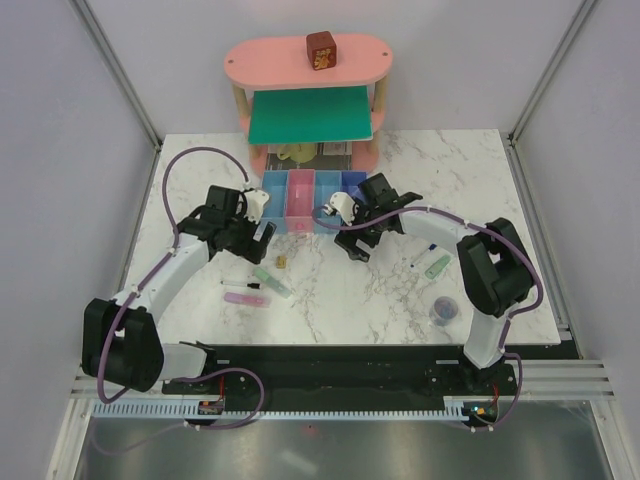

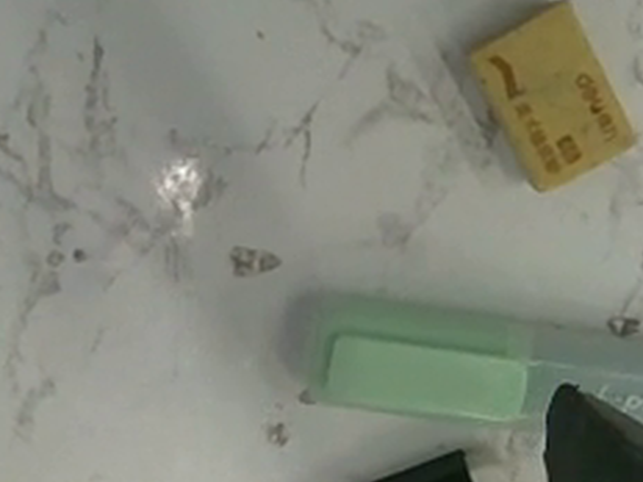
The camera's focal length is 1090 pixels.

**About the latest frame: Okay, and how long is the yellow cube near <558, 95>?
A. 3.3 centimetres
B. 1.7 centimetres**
A. 3.3 centimetres

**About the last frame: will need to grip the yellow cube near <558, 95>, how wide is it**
2.3 centimetres

